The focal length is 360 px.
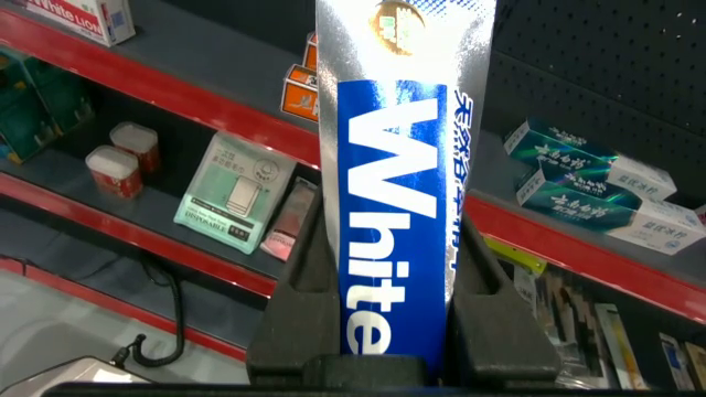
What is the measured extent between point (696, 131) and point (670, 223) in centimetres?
31.7

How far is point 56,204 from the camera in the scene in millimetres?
753

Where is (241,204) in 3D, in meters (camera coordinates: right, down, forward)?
(-0.217, 0.012, 0.746)

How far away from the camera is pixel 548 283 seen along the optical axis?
2.711 ft

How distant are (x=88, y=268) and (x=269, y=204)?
0.656 m

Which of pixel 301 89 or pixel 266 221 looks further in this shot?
pixel 266 221

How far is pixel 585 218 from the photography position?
1.386 ft

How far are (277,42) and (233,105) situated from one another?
0.162m

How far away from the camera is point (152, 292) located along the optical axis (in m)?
1.028

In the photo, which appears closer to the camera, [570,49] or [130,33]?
[130,33]

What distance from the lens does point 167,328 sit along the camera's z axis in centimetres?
101.9

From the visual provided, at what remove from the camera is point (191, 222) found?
0.747m

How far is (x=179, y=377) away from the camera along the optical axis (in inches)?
40.08

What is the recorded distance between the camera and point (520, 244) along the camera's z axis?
1.401 feet

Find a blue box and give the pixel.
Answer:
[399, 143]

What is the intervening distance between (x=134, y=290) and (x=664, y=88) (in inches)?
50.04

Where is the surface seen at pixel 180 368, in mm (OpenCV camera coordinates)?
(-480, 492, 1047)

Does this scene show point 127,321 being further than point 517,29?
Yes
